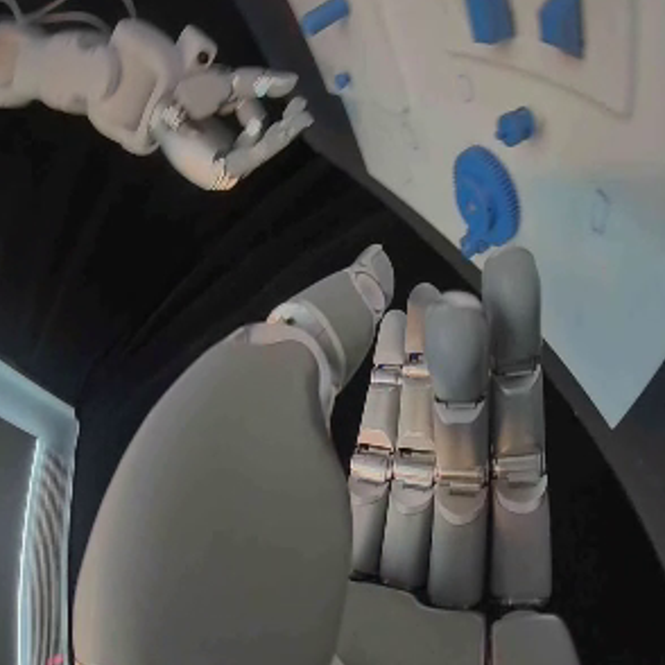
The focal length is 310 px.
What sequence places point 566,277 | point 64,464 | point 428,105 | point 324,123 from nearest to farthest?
point 566,277, point 428,105, point 324,123, point 64,464

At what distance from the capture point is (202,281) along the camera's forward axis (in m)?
1.138

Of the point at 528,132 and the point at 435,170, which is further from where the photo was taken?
the point at 435,170

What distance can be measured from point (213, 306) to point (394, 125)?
0.882 meters

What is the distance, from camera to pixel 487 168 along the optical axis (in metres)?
0.188

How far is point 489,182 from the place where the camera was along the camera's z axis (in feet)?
0.627

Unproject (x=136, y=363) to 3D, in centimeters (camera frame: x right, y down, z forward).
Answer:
(-83.0, 7.7, 115.0)

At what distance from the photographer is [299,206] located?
1049 mm

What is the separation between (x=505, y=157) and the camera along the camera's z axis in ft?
0.572

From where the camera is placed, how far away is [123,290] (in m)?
1.184

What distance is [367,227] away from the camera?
0.859 m

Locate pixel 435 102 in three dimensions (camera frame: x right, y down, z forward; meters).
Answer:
(0.077, -0.142, 0.209)

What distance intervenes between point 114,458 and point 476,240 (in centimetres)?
127.7

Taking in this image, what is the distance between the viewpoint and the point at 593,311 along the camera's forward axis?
158 mm

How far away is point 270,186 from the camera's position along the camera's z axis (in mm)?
1191

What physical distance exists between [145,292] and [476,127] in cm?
139.0

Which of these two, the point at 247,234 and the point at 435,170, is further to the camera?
the point at 247,234

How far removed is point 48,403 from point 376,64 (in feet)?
6.542

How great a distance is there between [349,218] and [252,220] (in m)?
0.437

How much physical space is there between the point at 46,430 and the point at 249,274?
1.350 metres

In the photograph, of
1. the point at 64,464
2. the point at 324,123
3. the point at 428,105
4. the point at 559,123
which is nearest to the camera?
the point at 559,123

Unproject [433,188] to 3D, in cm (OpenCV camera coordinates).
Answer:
(9.9, -11.6, 29.0)

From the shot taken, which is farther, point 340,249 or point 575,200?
point 340,249
